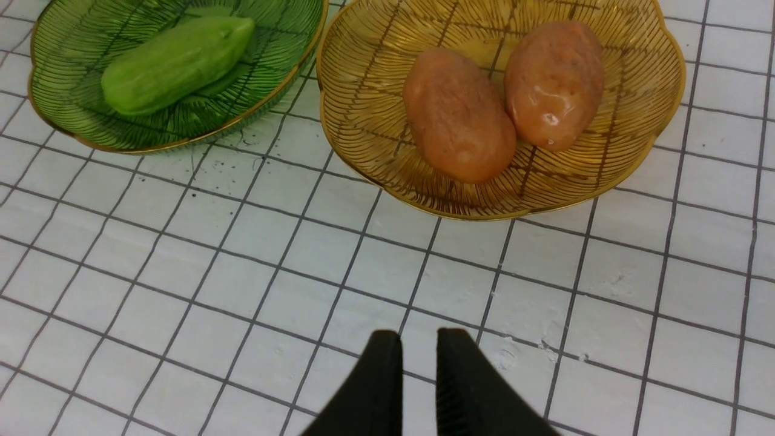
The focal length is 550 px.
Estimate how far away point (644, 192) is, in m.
0.37
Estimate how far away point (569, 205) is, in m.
0.34
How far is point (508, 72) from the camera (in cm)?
37.3
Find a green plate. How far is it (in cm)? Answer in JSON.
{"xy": [87, 31], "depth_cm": 49.4}
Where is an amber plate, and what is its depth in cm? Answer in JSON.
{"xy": [380, 32], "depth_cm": 45.1}
